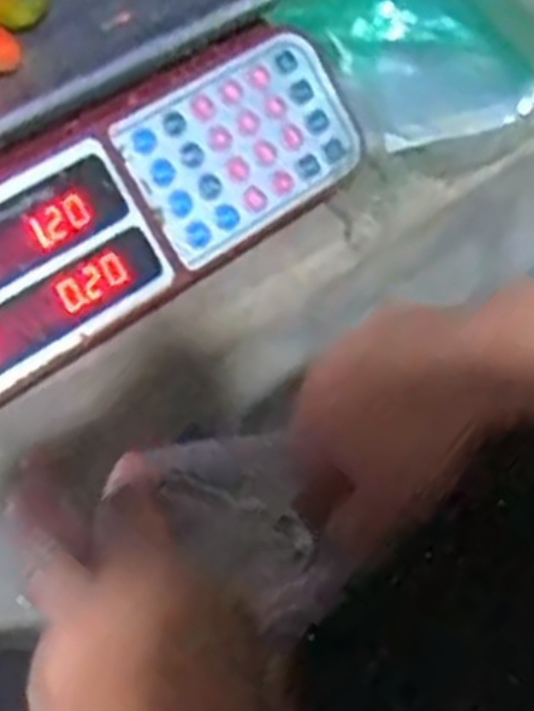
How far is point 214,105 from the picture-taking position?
0.581 metres

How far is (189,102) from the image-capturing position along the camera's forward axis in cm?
57.3

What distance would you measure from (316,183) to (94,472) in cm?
19.3

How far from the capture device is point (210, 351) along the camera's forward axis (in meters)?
0.604

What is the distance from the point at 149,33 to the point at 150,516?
0.271 meters

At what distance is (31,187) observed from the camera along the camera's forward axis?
53.6cm

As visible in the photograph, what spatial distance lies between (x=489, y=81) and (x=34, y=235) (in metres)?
0.314

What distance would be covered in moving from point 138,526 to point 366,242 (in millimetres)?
270

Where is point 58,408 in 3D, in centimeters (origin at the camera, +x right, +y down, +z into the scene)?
(-10.5, 2.7, 56.7)

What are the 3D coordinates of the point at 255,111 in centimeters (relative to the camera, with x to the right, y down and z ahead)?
(-0.6, -13.0, 59.4)

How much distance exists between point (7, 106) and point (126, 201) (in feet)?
0.239

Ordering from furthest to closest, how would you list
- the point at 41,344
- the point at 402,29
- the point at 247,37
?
1. the point at 402,29
2. the point at 247,37
3. the point at 41,344

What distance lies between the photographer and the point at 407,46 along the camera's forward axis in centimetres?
70.0

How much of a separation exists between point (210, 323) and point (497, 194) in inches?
9.00

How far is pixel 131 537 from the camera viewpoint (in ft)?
1.308

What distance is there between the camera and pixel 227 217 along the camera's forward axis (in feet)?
1.905

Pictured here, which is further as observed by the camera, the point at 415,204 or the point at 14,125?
the point at 415,204

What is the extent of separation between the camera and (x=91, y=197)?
55.0 centimetres

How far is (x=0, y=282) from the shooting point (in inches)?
20.79

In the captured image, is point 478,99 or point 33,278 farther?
point 478,99

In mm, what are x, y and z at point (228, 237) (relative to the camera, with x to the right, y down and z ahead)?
(-20, -61, 580)

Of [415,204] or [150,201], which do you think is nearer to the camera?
[150,201]

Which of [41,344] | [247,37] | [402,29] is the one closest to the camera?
[41,344]
